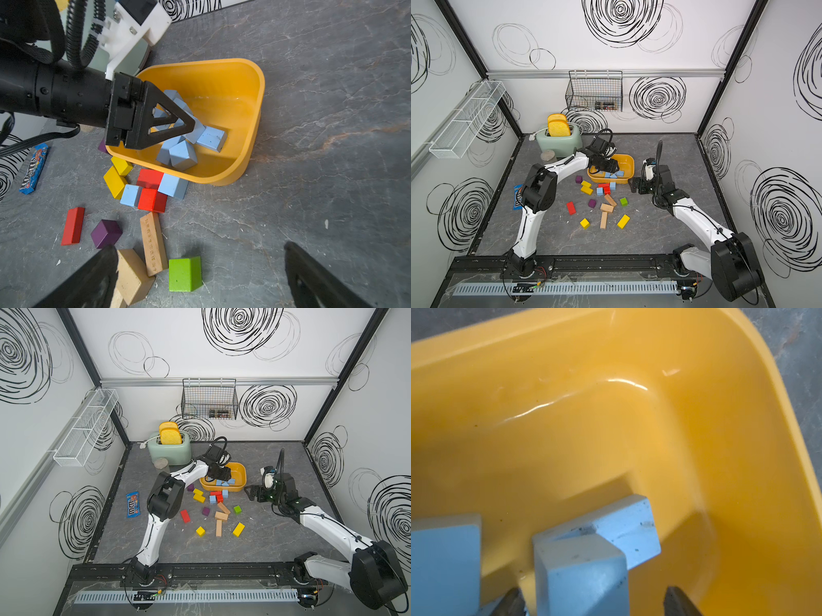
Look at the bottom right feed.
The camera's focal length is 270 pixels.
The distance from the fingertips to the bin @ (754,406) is 9.9 cm.
